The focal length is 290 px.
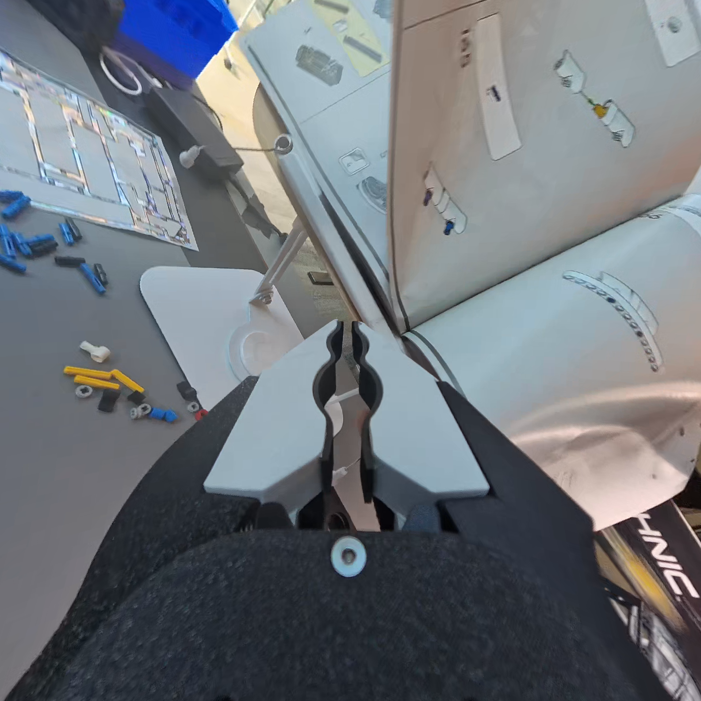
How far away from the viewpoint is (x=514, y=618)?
1.69 inches

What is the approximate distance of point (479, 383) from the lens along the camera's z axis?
16.7cm

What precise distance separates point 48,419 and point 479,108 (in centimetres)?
29.1

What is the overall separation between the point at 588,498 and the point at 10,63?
0.585m

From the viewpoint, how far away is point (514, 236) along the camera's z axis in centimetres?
17.6

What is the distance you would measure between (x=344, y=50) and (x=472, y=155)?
11.3 cm

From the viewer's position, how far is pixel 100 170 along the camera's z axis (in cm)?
26.8

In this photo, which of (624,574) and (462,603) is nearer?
(462,603)

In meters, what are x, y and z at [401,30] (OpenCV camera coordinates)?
(0.020, -0.122, 0.112)

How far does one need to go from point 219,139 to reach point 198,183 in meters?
0.085

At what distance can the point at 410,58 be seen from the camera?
0.392 ft

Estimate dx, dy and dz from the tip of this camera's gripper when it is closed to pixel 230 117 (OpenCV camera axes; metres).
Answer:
(-0.621, -1.199, 1.376)

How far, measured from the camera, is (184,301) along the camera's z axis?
0.272 m

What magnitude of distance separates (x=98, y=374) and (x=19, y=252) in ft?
0.313

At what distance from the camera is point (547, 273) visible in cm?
18.3

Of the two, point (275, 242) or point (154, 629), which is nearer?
point (154, 629)

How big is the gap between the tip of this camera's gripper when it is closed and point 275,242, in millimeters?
351

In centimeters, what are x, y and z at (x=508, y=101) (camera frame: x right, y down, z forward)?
(8.2, -12.9, 15.2)

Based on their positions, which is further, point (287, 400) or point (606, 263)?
point (606, 263)

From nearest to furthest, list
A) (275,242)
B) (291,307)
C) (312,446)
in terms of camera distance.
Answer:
1. (312,446)
2. (291,307)
3. (275,242)

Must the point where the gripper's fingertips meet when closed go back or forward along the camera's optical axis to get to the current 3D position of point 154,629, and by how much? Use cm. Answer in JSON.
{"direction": "back", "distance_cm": 11.1}

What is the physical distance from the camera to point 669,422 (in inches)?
7.92

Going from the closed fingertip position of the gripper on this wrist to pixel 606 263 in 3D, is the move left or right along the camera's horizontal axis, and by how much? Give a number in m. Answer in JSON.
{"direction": "right", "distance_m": 0.154}

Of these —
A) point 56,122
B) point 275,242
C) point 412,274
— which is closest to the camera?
point 412,274

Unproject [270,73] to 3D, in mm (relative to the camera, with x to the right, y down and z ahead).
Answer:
(-51, -176, 187)

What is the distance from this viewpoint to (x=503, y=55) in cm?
14.3

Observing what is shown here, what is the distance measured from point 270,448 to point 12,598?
174 mm
